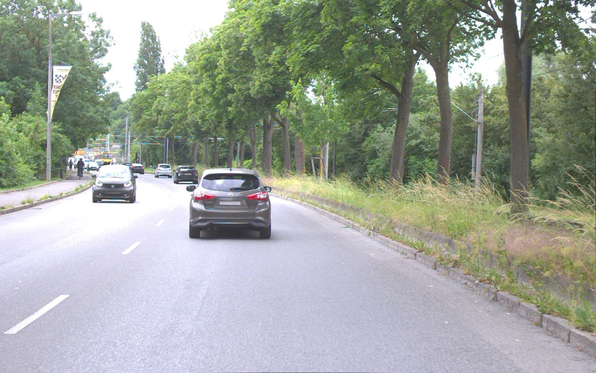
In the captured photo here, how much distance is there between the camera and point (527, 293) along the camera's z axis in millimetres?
11764

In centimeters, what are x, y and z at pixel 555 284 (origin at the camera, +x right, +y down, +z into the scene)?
(292, 113, 1197)

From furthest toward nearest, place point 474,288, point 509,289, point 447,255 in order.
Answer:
point 447,255 > point 474,288 > point 509,289

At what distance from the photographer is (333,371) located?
815 cm

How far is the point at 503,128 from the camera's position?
7097cm

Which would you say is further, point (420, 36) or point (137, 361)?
point (420, 36)

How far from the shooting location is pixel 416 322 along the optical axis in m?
10.9

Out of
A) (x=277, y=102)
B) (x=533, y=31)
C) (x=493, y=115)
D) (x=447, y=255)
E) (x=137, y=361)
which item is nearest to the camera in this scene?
(x=137, y=361)

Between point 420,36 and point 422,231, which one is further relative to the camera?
point 420,36

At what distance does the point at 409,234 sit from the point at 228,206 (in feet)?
12.8

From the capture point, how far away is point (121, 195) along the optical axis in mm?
43746

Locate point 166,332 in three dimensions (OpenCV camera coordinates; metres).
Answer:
(-1.20, 1.38, 9.86)

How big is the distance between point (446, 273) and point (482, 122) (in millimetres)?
57795

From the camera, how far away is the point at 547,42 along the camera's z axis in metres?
23.7

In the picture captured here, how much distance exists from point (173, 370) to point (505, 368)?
2611 mm

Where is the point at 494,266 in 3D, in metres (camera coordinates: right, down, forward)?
(2.77, 1.16, 14.83)

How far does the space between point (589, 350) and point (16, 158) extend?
1811 inches

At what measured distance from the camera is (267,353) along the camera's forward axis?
8.89 meters

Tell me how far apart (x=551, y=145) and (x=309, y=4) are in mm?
34494

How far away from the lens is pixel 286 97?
6520 cm

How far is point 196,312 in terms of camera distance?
11.4 meters

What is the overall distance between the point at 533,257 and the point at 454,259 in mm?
3912

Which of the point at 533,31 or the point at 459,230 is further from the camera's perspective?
the point at 533,31
